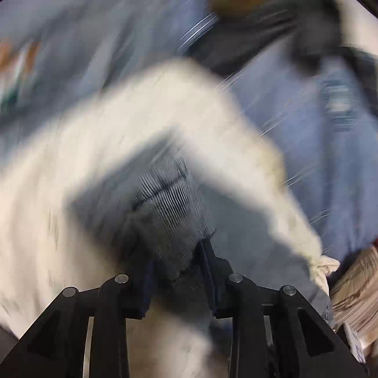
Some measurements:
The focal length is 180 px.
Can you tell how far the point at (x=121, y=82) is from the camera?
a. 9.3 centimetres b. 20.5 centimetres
b
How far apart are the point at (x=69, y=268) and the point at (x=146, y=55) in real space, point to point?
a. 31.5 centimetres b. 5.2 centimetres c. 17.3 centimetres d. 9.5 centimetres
a
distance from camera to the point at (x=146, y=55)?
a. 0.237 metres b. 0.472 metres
a
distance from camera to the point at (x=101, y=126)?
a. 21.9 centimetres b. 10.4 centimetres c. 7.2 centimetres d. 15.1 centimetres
d
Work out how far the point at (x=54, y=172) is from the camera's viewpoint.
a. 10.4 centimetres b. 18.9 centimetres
a
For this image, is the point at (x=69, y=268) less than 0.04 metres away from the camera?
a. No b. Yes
a
